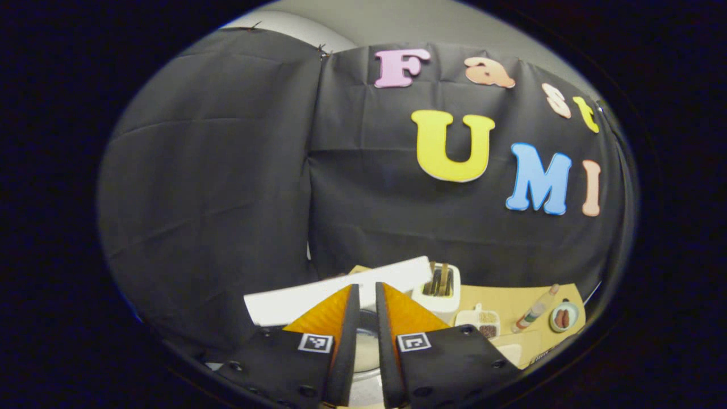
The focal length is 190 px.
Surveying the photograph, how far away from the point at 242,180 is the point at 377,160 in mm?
589

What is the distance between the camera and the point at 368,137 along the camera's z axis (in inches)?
30.24

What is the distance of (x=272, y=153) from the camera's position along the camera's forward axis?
0.70m

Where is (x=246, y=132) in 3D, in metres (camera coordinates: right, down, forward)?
(-0.489, -0.361, 0.572)

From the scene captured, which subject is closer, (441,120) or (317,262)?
(441,120)

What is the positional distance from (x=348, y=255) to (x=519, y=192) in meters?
0.93

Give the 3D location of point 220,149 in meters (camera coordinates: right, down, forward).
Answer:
(-0.553, -0.260, 0.497)

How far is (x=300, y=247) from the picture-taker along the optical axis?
912 millimetres

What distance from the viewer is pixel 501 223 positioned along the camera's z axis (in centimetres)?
62.6

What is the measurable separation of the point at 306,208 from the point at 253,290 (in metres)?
0.57

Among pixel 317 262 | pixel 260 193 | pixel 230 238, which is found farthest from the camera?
pixel 317 262

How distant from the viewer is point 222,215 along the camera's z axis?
55.8 cm

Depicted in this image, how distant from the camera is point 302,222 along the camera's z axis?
2.980 feet

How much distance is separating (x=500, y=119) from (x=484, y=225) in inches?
21.52

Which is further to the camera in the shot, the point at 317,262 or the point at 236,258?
the point at 317,262

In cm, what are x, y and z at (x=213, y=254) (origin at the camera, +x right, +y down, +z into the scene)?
(-60.8, 21.1, 52.4)

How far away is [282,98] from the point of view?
2.154 feet

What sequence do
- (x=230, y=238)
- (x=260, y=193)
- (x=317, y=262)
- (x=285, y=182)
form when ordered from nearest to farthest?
(x=230, y=238) < (x=260, y=193) < (x=285, y=182) < (x=317, y=262)

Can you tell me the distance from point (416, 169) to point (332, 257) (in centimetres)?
69.7

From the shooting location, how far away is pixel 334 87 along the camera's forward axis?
2.508 ft

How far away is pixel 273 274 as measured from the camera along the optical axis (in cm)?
77.7

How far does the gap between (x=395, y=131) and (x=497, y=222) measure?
2.098 ft

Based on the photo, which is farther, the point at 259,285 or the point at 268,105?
the point at 259,285
